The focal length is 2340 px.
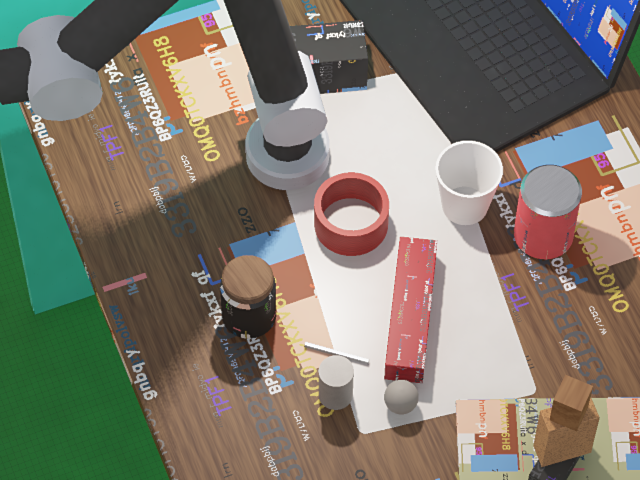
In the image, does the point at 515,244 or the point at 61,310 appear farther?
the point at 61,310

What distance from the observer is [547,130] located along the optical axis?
2991 millimetres

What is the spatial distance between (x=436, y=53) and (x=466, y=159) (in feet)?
0.651

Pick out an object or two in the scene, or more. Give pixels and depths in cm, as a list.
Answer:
- box (410, 310): 281.0 cm

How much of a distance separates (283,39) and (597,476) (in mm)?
626

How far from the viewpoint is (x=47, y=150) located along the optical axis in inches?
116.93

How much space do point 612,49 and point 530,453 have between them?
557 mm

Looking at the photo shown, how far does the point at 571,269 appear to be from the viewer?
288.6 centimetres

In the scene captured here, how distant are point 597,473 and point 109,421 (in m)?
1.178

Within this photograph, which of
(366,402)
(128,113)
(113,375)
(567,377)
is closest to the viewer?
(567,377)

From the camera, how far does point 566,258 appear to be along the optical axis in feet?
9.495

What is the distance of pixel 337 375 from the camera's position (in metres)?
2.740

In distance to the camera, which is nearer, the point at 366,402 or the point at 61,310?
the point at 366,402

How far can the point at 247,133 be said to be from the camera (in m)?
2.947

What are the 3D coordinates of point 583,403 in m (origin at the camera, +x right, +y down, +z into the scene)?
(0.292, 0.181, 2.595)

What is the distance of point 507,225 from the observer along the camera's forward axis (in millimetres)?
2918

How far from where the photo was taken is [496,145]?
2.965 metres

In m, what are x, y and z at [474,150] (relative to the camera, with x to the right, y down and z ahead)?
(0.191, -0.110, 2.887)
